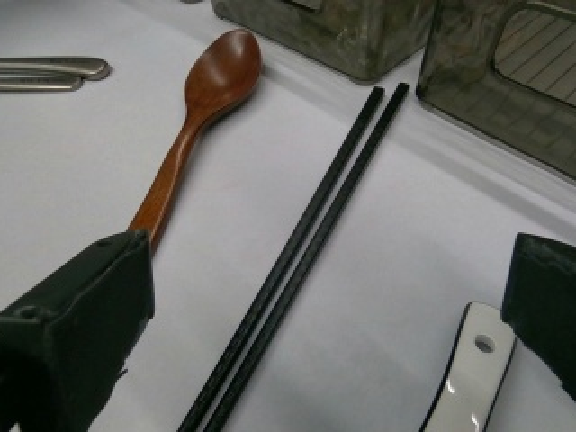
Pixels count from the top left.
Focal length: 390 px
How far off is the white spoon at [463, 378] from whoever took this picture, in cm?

about 11.6 centimetres

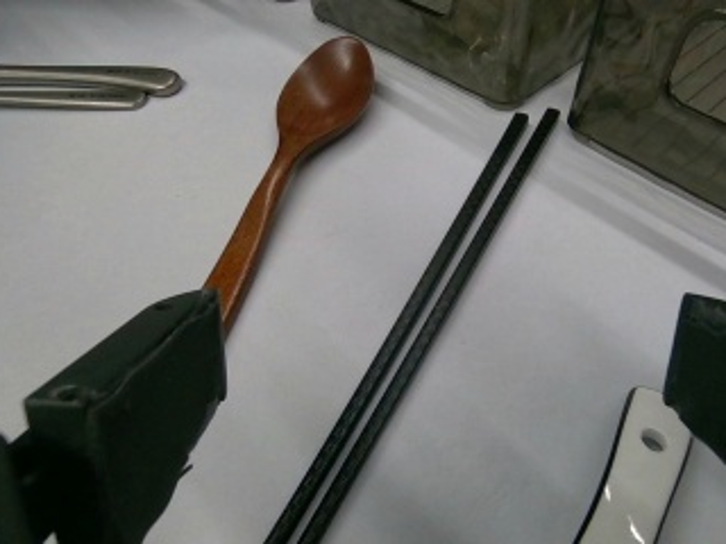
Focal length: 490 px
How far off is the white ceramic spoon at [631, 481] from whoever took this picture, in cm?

about 11.3 centimetres

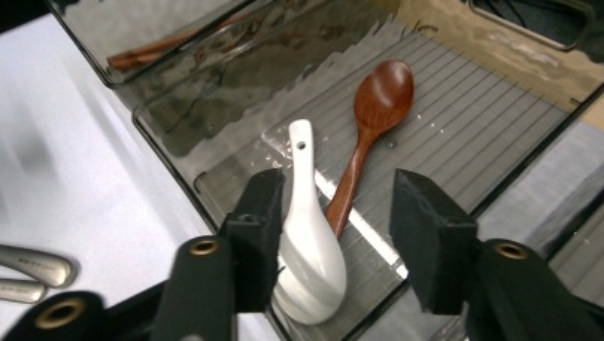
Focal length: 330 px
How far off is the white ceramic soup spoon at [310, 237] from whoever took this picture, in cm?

about 18.1 centimetres

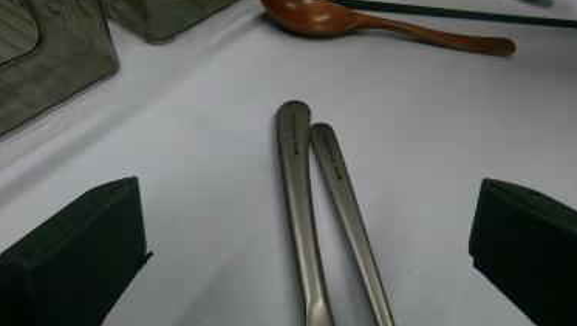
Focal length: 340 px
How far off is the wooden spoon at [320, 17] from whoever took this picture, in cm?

about 22.2 centimetres

